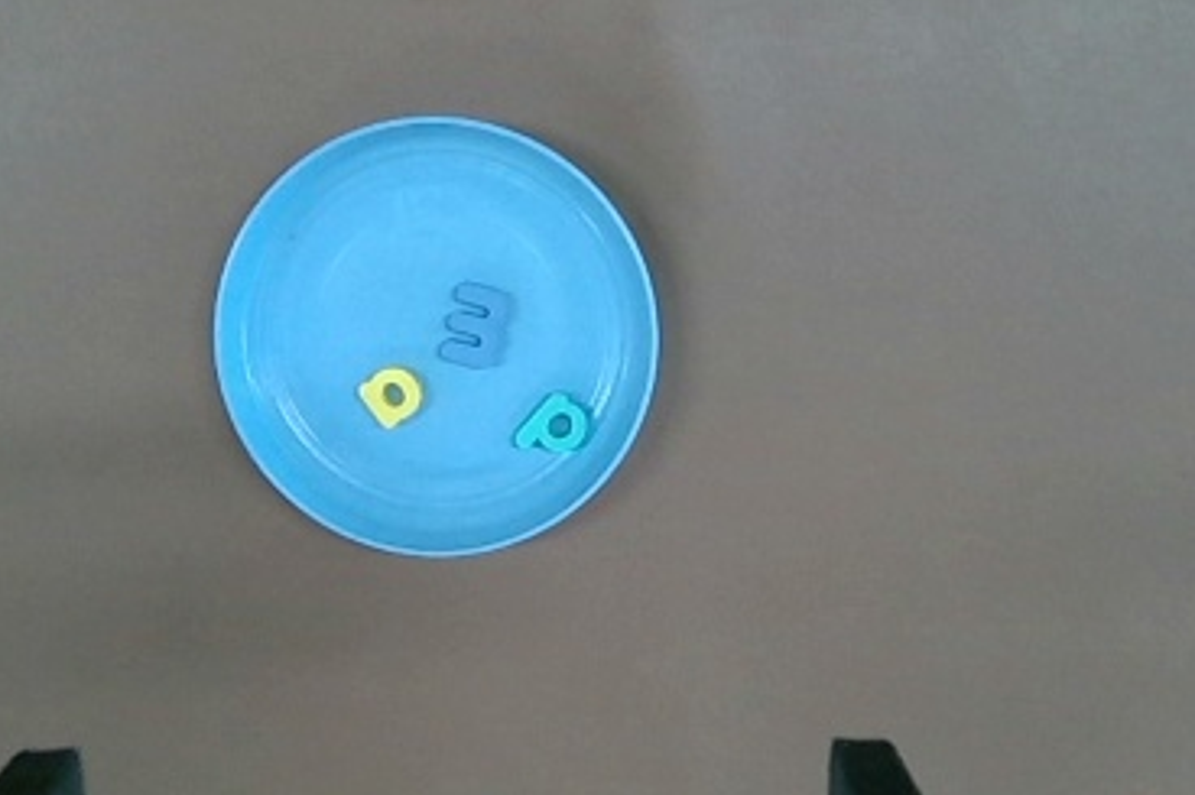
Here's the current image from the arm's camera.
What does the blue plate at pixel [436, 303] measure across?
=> 19.7 centimeters
